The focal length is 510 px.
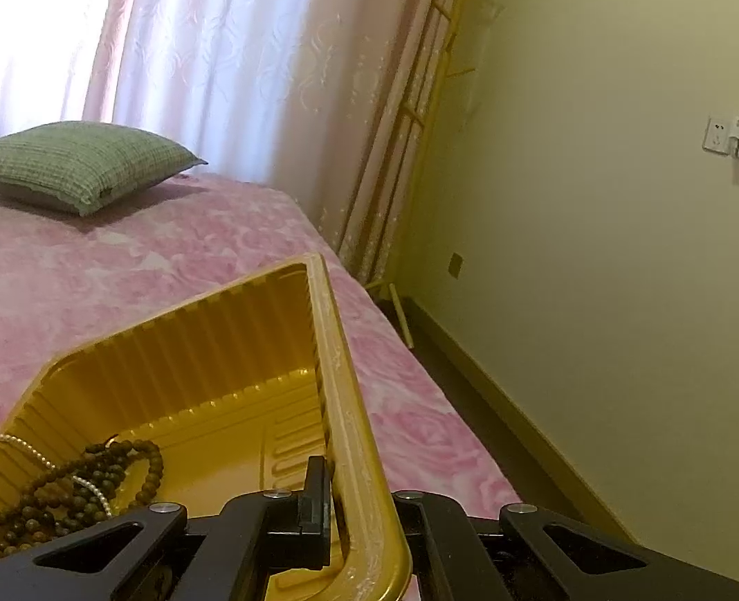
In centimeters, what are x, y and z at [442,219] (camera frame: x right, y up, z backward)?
(31.4, 34.7, -219.6)

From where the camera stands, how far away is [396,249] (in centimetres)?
218.1

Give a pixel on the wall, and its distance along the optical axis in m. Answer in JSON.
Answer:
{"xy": [652, 41], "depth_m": 1.166}

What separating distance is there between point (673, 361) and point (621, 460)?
299 mm

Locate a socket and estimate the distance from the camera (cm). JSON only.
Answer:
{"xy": [717, 135], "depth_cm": 98.9}

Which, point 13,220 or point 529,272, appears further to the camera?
point 529,272

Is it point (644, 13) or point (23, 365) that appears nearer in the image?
point (23, 365)

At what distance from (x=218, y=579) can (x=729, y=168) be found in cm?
129.3

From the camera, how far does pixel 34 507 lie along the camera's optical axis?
0.20m

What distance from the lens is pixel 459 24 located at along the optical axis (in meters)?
1.93

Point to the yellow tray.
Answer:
[341,368]

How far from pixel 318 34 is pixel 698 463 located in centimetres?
184.7

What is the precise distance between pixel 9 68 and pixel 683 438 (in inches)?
96.22

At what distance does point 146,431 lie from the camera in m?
0.32

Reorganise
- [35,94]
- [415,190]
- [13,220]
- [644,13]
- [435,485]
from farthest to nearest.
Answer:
[415,190] > [35,94] > [644,13] > [13,220] > [435,485]

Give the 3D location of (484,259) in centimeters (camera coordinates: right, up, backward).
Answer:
(42.6, 15.5, -188.6)

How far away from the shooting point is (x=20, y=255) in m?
0.60

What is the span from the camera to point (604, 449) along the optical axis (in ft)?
4.11

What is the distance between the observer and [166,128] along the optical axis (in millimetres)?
1729

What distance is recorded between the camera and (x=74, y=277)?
1.864ft
